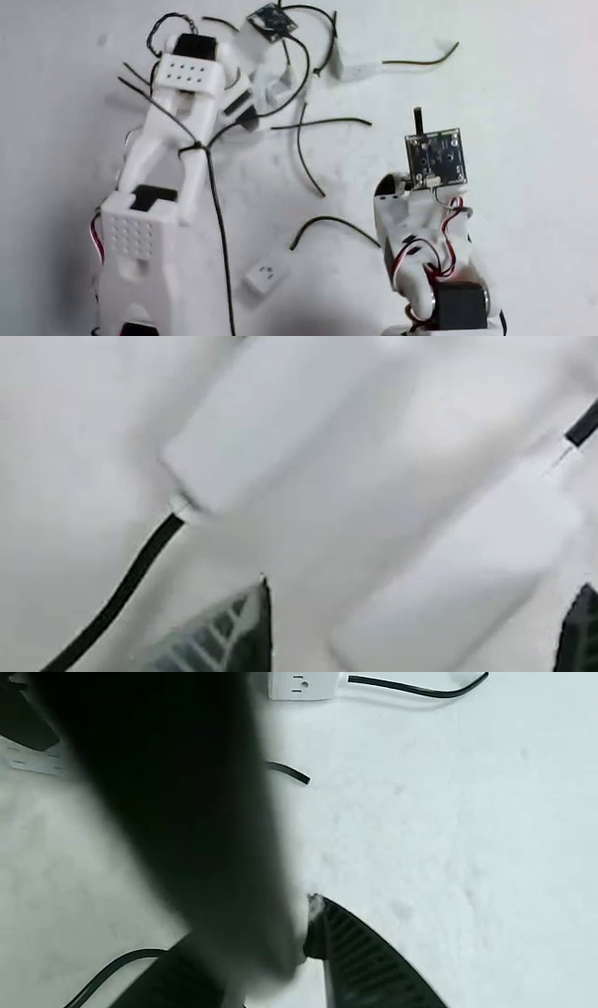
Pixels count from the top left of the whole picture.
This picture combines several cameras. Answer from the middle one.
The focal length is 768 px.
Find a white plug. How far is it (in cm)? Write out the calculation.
Pixel: (451, 577)
Endpoints: (435, 536), (508, 616)
Apparent size = √((508 - 435)² + (616 - 536)²) = 108 px
Actual size ≈ 2.0 cm
Distance = focal length · actual size / apparent size = 768 · 2.0 / 108 = 14.2 cm
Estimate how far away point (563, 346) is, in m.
0.150
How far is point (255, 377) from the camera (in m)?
0.141
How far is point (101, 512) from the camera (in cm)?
17.5
